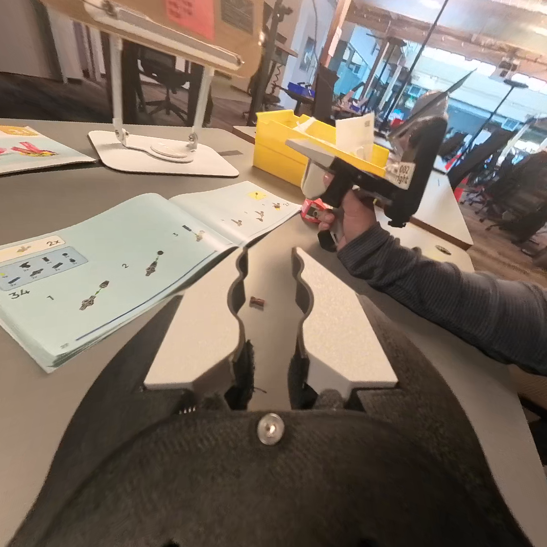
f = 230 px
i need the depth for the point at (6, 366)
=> 0.13 meters
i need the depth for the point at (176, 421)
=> 0.05 meters
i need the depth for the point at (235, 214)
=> 0.33 meters
